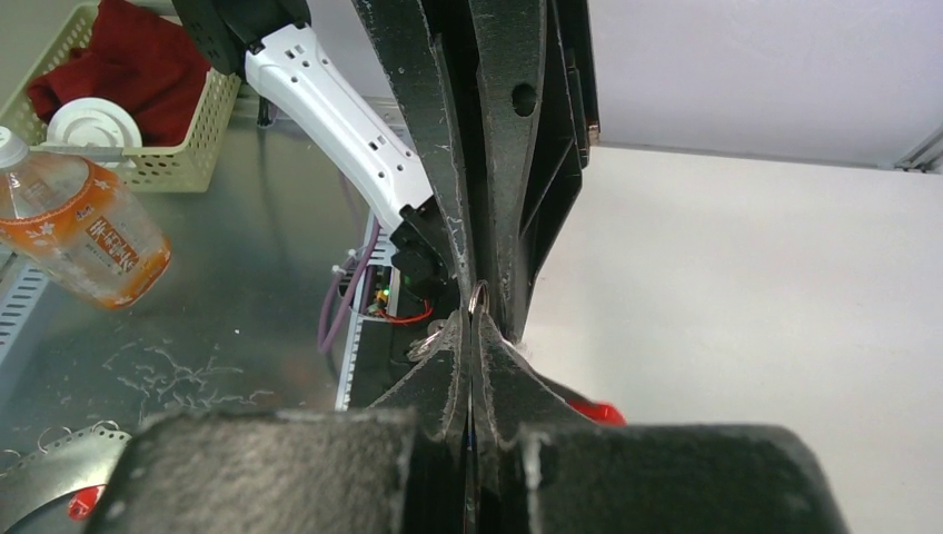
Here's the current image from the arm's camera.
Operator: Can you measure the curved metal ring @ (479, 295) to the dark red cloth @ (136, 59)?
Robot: A string stretched from the curved metal ring @ (479, 295) to the dark red cloth @ (136, 59) would measure 0.710m.
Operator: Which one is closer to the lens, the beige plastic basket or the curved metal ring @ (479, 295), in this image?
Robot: Between the beige plastic basket and the curved metal ring @ (479, 295), the lens is nearest to the curved metal ring.
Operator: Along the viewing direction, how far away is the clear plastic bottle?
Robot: Seen from the camera, the clear plastic bottle lies at a depth of 0.405m.
